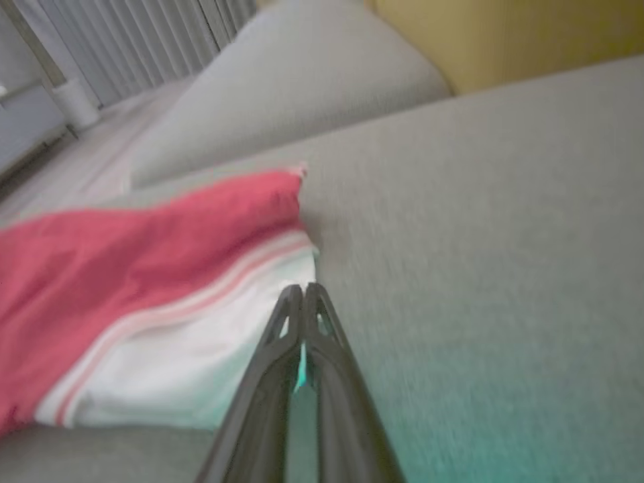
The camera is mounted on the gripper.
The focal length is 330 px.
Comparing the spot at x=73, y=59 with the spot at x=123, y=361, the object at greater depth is the spot at x=73, y=59.
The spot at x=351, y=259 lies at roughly 17 cm from the camera.
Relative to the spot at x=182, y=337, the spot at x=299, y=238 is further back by 3 cm.
